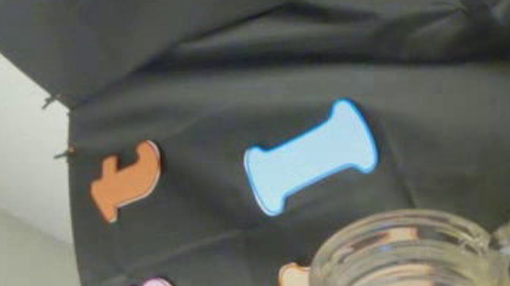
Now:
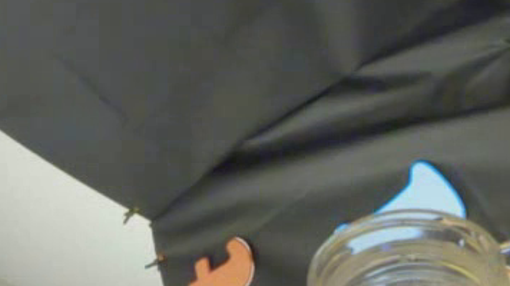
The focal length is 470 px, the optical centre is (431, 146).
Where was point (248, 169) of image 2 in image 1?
[174, 73]
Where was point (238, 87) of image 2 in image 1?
out of view
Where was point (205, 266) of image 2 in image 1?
[112, 165]
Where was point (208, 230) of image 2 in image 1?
[122, 129]
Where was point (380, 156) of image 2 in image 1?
[306, 86]
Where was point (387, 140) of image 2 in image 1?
[317, 72]
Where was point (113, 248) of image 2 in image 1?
[21, 128]
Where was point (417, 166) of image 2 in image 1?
[340, 104]
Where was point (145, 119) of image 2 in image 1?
[88, 12]
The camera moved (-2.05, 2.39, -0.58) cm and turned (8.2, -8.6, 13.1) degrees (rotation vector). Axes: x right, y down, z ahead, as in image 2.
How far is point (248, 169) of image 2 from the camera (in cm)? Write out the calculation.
In image 1: (174, 73)
Lens distortion: too large to triangulate
Estimated depth ≈ 126.2 cm
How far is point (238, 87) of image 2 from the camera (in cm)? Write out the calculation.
In image 1: out of view, so can't triangulate
Estimated depth ≈ 109.4 cm
